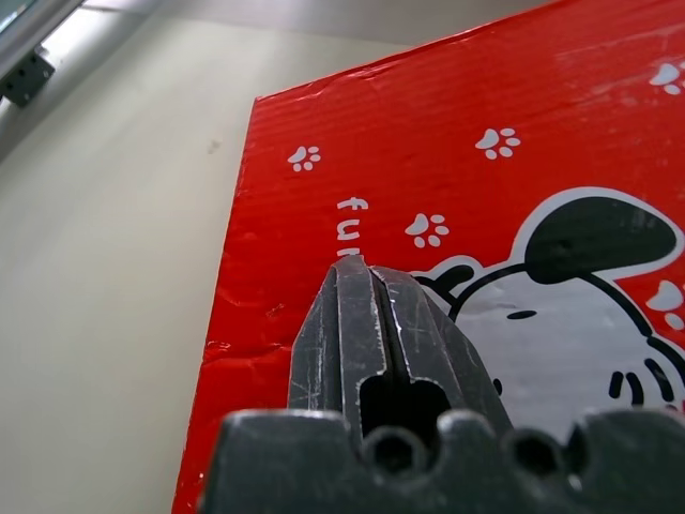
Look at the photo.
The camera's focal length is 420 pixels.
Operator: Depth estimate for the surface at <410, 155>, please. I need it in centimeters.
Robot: 14.5 centimeters
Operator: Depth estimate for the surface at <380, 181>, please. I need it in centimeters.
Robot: 14.5 centimeters
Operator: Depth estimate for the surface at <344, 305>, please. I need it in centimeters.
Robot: 7.5 centimeters
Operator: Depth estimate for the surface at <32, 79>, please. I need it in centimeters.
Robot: 42.9 centimeters
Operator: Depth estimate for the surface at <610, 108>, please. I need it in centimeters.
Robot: 12.3 centimeters
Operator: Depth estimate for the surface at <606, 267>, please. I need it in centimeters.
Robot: 10.5 centimeters
